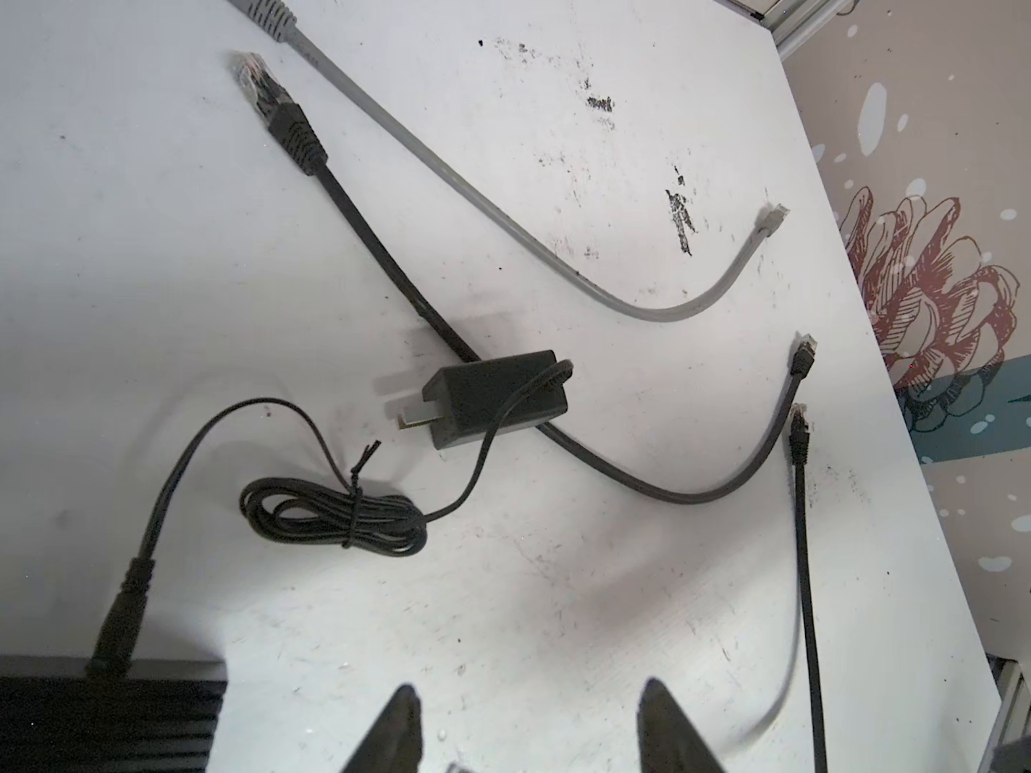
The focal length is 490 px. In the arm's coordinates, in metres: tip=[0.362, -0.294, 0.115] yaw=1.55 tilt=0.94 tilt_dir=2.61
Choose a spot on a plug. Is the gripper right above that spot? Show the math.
Plug: at (465, 393)
Where the gripper would land: (362, 656)
Error right in the image ≈ 0.018 m
Error up in the image ≈ 0.085 m
Image right, in the arm's axes = (cos(yaw), sin(yaw)) = (cos(1.55), sin(1.55)) = (0.021, 1.000)
Image up, in the arm's axes = (-sin(yaw), cos(yaw)) = (-1.000, 0.021)
Move = error right * image right + error up * image up = 0.018 * (0.021, 1.000) + 0.085 * (-1.000, 0.021) = (-0.085, 0.020) m
Goal = tip + move = (0.362, -0.294) + (-0.085, 0.020) = (0.277, -0.274) m
Length of the move = sqrt((-0.085)^2 + 0.020^2) = 0.087 m
Lined up (within 0.02 m)? 0.087 >= 0.02, so no
